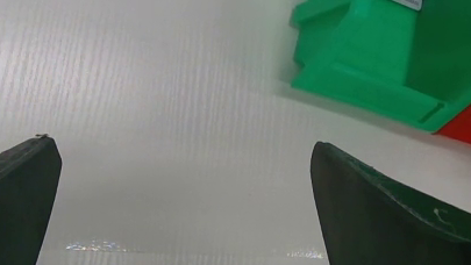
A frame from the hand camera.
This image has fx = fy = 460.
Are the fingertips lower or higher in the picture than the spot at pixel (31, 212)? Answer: In the picture, the fingertips appear higher than the spot at pixel (31, 212).
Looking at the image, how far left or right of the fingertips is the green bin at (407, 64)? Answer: About 6.7 in to the right, I think.
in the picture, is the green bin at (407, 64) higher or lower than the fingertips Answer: In the picture, the green bin at (407, 64) appears higher than the fingertips.
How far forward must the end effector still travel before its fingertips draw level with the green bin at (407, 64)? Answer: 6.6 in ahead.
